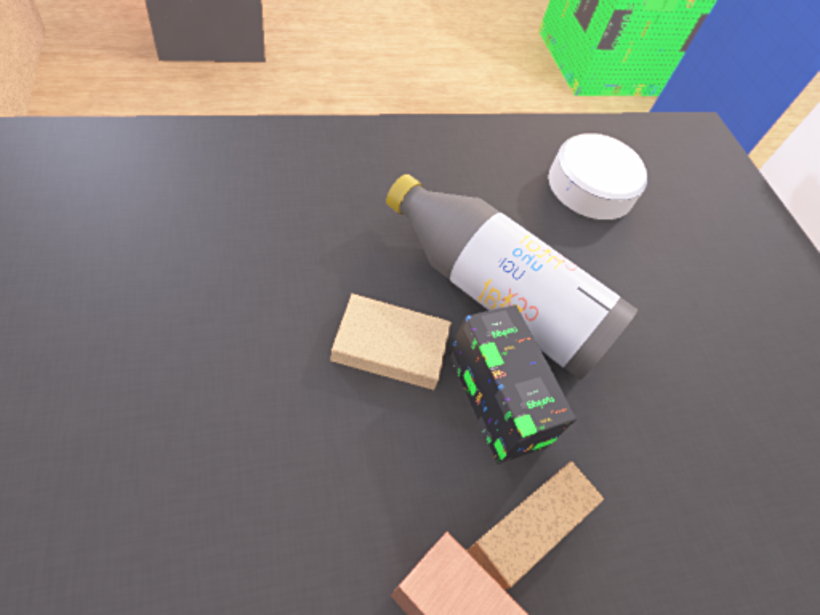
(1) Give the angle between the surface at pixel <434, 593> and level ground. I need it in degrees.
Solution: 0
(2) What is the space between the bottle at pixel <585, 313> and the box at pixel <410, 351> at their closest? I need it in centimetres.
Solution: 2.8
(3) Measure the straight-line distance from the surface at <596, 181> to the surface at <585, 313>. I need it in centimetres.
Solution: 17.2
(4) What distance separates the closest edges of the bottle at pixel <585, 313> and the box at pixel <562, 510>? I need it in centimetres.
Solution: 6.4
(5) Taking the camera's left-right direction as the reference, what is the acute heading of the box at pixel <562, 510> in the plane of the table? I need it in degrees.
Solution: 38
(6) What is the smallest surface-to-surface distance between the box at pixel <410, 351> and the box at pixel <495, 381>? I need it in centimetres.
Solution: 0.5
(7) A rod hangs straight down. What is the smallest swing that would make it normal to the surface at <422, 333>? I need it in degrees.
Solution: 0
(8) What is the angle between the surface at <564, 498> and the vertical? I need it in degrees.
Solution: 90
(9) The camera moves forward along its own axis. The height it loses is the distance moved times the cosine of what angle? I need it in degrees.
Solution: 35
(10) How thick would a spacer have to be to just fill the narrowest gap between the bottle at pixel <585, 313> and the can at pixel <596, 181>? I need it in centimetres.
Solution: 9.6
